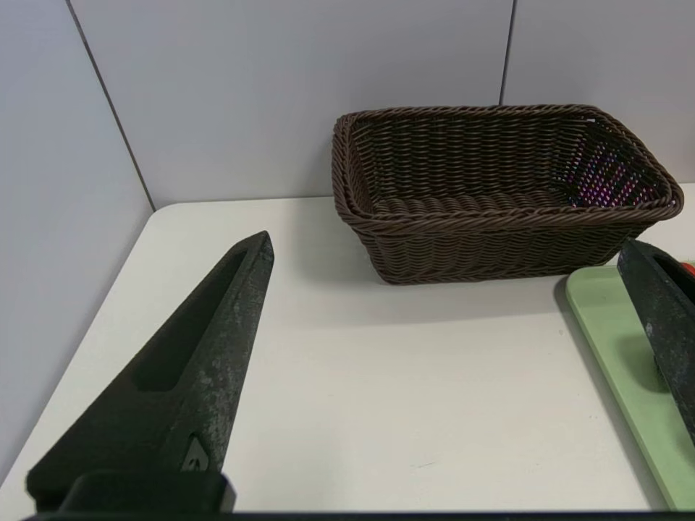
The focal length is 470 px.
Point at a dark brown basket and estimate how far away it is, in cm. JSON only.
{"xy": [491, 192], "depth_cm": 54.9}
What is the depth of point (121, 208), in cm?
47.8
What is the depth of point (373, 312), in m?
0.420
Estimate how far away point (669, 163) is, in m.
0.579
